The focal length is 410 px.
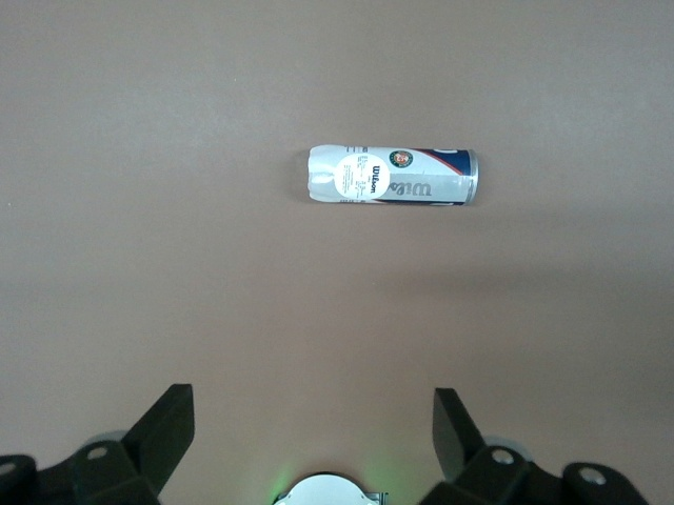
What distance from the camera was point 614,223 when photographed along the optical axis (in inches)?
23.50

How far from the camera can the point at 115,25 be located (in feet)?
1.784

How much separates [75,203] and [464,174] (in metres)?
0.557

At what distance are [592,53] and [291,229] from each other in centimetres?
47.8

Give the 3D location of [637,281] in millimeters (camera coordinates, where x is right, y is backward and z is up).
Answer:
(454, -617, -37)

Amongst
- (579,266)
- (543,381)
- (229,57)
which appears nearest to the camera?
(229,57)

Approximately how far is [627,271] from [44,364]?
36.69 inches

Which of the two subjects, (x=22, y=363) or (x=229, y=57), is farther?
(x=22, y=363)

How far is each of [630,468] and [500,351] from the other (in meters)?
0.322

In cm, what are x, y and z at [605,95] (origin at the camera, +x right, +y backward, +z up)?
(36.5, -55.7, 22.3)

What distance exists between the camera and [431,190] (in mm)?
521

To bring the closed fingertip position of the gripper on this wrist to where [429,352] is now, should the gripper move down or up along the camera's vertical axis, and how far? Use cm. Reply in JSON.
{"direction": "down", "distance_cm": 9.0}

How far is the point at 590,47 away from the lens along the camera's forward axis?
544 millimetres

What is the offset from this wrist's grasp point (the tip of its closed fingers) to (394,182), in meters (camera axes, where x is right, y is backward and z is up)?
(0.079, -0.354, 0.157)

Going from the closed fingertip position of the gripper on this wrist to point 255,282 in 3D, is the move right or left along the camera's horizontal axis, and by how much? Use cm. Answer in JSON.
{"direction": "left", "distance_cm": 12.0}

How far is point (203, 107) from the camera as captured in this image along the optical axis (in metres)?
0.567

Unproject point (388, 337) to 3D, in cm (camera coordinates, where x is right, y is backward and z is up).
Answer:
(7.5, -64.3, -12.6)

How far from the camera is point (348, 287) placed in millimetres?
626

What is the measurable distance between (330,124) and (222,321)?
0.341 meters

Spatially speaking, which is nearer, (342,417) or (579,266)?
(579,266)

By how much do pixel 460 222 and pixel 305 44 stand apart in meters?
0.329

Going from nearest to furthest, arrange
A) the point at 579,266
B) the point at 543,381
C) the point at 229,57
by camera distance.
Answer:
the point at 229,57 → the point at 579,266 → the point at 543,381

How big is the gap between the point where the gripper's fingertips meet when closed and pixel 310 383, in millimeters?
521

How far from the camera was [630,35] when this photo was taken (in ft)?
1.771

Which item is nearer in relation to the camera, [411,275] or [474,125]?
[474,125]

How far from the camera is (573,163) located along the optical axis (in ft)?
1.897

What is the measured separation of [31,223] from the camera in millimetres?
607
